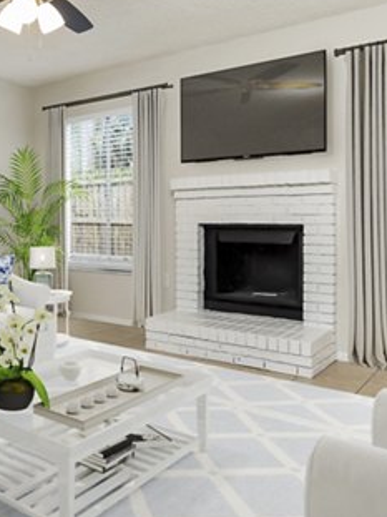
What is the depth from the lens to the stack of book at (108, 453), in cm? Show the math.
Edges: (88, 469), (144, 438)
Actual size across the line of sight ~ 26.7 cm
Size in the image = sqrt((144 - 88)**2 + (469 - 438)**2) = 64 px
Focal length ~ 530 px
Depth = focal length * actual size / size in the image = 530 * 26.7 / 64 = 221.1 cm
